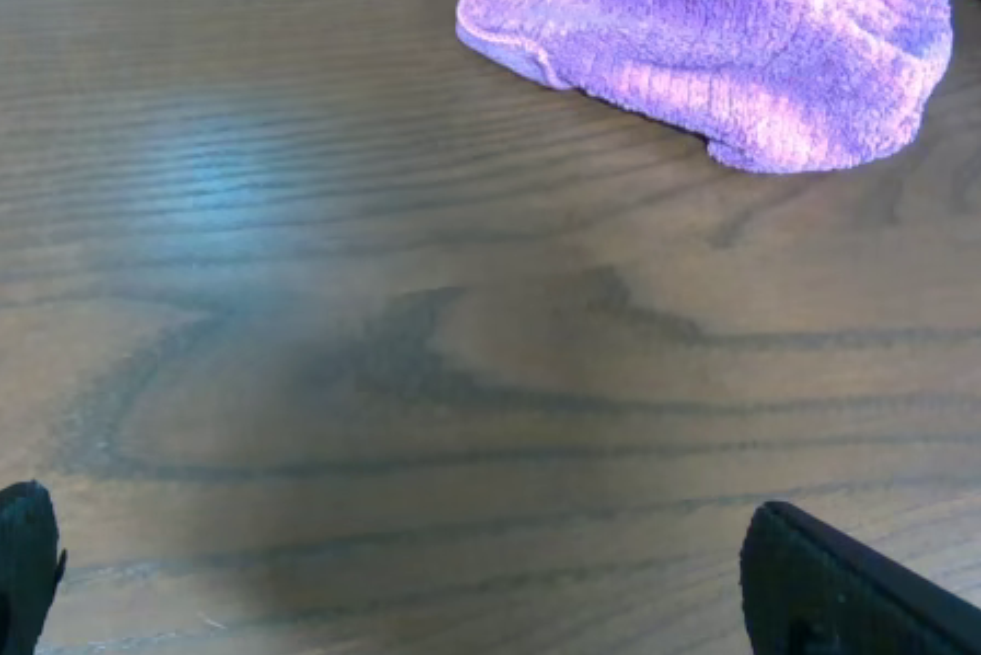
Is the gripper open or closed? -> Open.
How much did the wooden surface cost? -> Can't tell from the photo.
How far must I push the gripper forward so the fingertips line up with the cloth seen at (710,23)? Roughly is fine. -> 20 centimetres
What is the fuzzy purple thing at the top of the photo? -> It's a soft piece of fabric, perhaps a folded cloth or a sock.
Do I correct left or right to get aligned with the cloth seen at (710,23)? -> Right
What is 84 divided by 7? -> 84 divided by 7 is 12.
